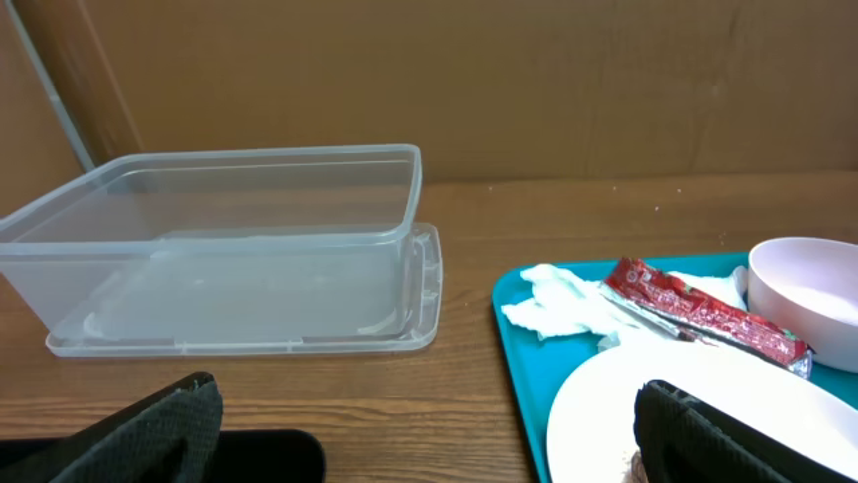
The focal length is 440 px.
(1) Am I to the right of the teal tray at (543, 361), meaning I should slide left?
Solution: Nope
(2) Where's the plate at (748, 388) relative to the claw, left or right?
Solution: Right
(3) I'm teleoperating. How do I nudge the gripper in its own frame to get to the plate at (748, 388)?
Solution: Right 19.7 centimetres, down 12.7 centimetres, forward 13.0 centimetres
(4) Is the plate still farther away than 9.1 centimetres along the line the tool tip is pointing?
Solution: Yep
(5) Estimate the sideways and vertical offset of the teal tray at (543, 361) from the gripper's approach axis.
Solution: Right 8.1 centimetres, down 14.3 centimetres
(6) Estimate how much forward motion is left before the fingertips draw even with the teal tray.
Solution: 17.4 centimetres
